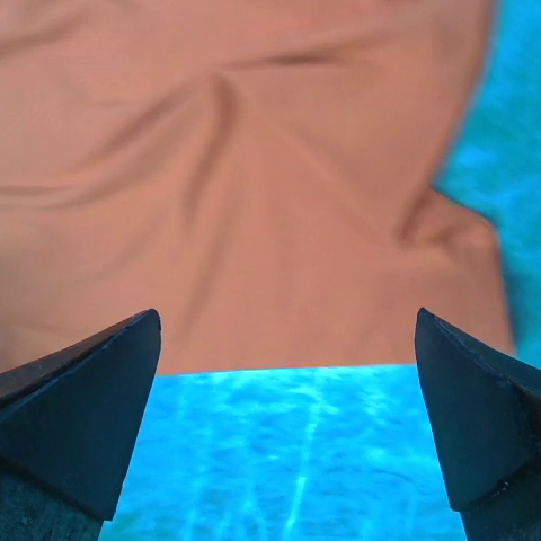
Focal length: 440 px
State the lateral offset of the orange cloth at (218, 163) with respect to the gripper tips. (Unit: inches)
Approximately 2.1 in left.
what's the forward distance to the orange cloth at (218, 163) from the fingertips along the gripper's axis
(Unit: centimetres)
Around 16.3 cm to go.
